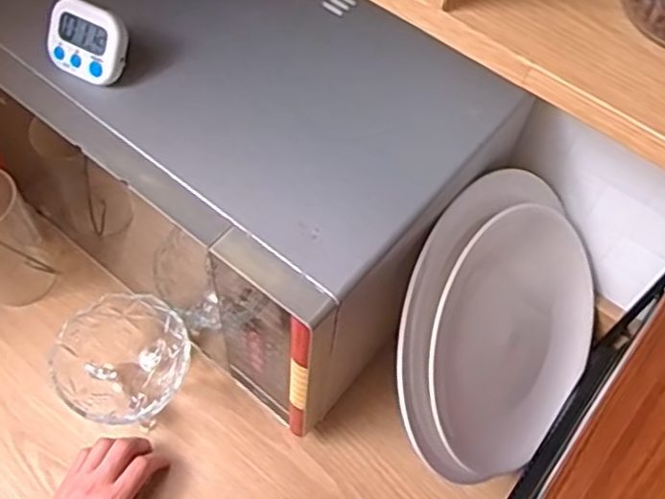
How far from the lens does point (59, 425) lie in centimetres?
70.2

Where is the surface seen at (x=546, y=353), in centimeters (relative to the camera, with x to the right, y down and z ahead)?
(22.4, 10.9, 72.3)

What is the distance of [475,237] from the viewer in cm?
60.3

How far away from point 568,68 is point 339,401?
1.489 feet

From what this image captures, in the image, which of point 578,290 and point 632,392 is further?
point 578,290

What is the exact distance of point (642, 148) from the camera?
35.3 cm

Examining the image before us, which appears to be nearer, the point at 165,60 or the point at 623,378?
the point at 623,378

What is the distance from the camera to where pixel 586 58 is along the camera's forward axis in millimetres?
371

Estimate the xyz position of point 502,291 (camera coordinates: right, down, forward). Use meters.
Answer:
(0.160, 0.039, 0.650)

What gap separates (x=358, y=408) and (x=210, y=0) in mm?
429

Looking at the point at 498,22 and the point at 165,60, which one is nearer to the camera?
the point at 498,22

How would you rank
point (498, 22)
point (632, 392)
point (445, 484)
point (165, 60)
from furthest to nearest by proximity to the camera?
point (445, 484) → point (165, 60) → point (632, 392) → point (498, 22)

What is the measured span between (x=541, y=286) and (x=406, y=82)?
0.252 m

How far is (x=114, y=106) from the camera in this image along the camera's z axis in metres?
0.562

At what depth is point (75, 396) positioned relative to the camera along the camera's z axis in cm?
65.4

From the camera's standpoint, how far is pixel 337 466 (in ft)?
2.286

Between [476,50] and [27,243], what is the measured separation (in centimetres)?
59.8

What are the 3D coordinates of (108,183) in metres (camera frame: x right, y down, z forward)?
(-0.257, -0.076, 0.785)

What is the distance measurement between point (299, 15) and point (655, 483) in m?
0.476

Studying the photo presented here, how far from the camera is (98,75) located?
56.0 cm

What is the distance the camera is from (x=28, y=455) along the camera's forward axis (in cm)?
68.6

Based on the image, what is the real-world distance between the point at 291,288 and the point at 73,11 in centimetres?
28.8

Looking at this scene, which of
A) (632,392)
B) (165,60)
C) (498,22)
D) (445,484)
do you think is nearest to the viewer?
(498,22)
